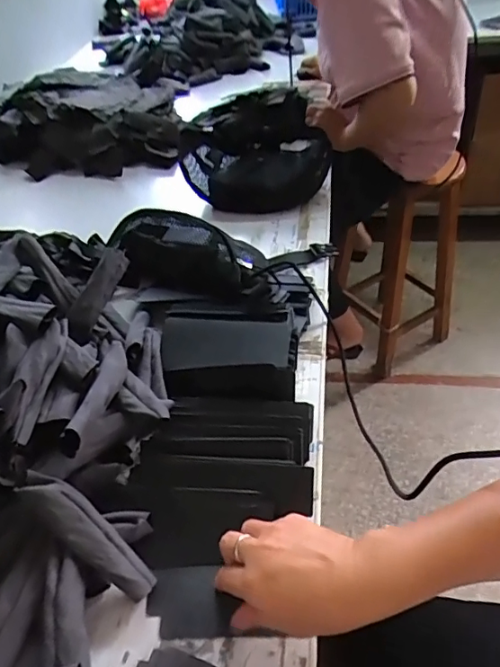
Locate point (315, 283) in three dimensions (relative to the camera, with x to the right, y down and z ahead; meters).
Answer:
(0.096, -0.073, 0.766)

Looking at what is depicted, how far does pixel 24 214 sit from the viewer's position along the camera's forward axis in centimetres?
111.3

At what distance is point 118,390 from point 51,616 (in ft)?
0.672

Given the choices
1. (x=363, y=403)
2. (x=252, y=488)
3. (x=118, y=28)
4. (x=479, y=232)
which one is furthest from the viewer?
(x=479, y=232)

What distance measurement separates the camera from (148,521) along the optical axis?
483mm

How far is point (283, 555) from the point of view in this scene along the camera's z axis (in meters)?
0.385

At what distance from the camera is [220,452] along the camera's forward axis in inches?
20.35

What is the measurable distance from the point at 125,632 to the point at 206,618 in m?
0.068

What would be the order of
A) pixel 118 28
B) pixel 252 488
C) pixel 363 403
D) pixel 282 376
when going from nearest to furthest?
pixel 252 488 < pixel 282 376 < pixel 363 403 < pixel 118 28

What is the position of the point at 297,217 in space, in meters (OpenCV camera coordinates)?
(0.080, -0.196, 0.885)

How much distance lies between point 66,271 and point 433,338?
1346mm

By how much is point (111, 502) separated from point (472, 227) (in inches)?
78.22

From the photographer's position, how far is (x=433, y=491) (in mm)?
1348

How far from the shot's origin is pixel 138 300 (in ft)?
2.388

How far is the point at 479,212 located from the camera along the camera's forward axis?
209.3 centimetres

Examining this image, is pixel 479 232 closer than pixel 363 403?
No

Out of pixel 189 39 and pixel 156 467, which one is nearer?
pixel 156 467

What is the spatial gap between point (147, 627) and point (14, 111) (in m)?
1.045

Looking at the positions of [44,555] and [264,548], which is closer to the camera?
[264,548]

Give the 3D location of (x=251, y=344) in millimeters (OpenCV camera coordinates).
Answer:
(2, 13, 600)

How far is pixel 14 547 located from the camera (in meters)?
0.440

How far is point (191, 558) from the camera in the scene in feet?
1.555

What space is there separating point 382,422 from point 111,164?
1028 mm
